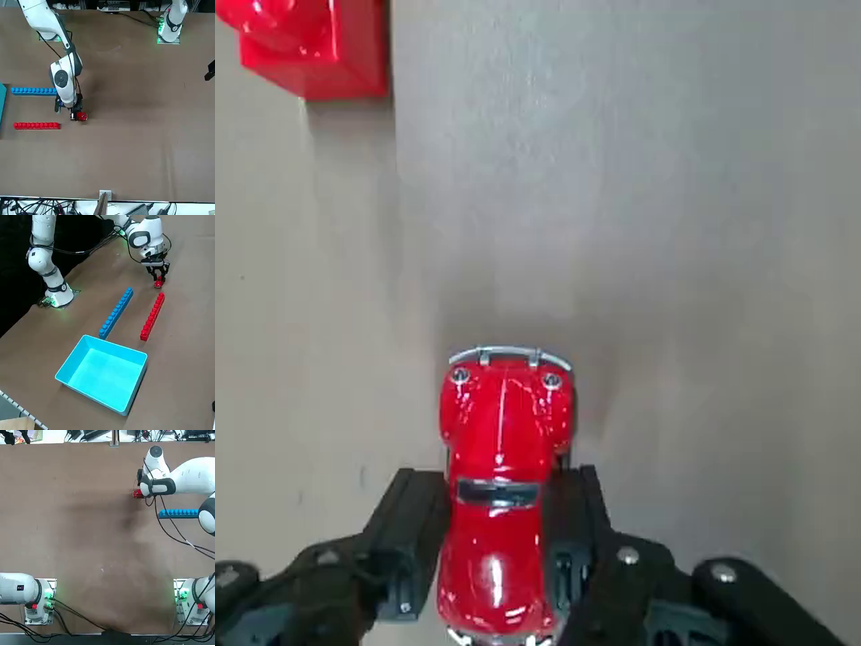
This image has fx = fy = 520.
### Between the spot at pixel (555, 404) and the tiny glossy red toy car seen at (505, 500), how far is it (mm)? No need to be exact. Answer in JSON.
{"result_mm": 31}

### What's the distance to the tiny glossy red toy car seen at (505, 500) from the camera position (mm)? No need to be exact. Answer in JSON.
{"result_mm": 142}

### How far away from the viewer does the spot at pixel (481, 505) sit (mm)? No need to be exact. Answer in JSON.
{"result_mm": 142}

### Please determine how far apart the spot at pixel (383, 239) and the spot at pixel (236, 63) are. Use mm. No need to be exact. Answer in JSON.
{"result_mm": 83}

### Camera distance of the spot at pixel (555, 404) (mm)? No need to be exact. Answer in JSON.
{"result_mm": 154}

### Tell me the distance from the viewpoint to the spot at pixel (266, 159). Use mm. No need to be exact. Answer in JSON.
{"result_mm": 190}

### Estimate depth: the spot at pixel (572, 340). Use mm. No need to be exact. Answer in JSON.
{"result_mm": 190}

